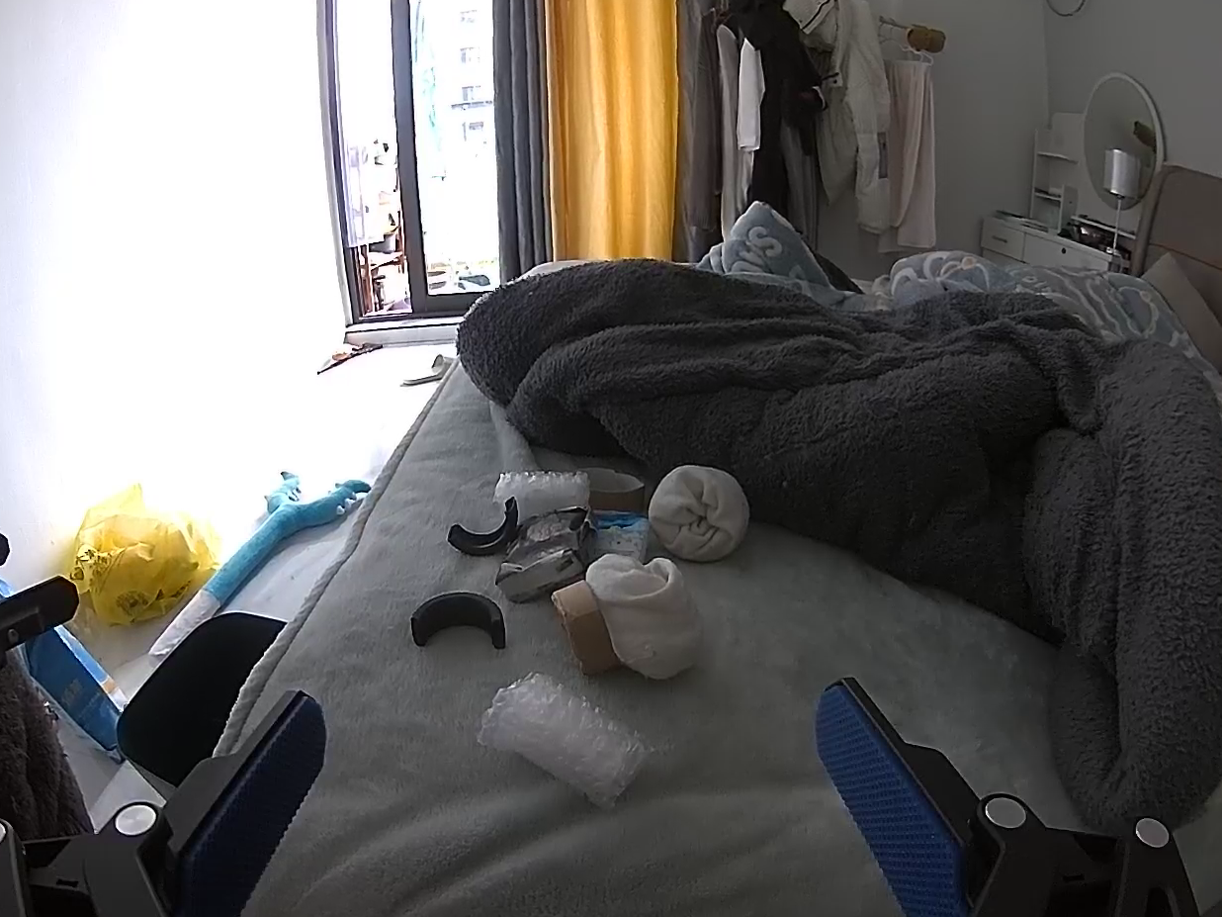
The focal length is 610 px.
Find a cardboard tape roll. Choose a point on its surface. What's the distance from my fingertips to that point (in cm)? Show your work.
Where the fingertips would meet: at (575, 680), depth ≈ 12.9 cm
Cardboard tape roll: at (586, 628), depth ≈ 28.1 cm
Forward = object depth − fingertip depth = 28.1 − 12.9 = 15.2 cm
Right of the fingertips ≈ 0.7 cm
Down from the fingertips ≈ 1.7 cm
Total distance = √(forward² + right² + down²) = √(15.2² + 0.7² + 1.7²) = 15.3 cm
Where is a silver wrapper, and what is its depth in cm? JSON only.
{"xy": [547, 554], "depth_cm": 34.9}
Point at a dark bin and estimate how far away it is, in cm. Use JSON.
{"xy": [196, 697], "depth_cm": 55.7}
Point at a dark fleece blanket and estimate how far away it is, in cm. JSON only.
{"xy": [868, 440], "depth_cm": 36.5}
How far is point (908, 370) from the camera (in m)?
0.395
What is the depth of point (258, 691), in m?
0.308
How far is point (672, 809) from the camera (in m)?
0.237
